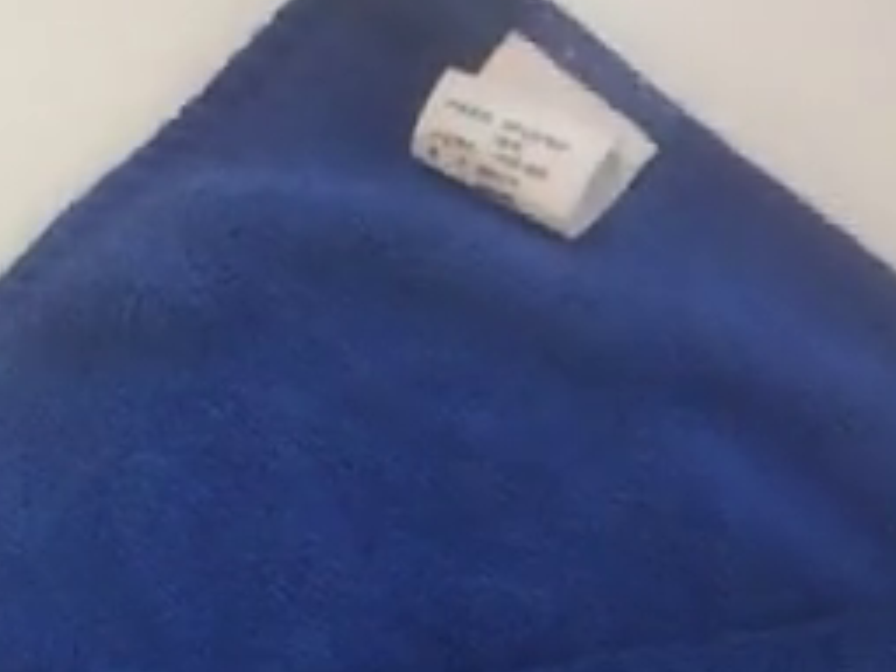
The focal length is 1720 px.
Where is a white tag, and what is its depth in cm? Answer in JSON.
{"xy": [533, 134], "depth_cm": 23.1}
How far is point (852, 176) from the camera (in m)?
0.223
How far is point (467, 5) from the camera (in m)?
0.240
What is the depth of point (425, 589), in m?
0.216
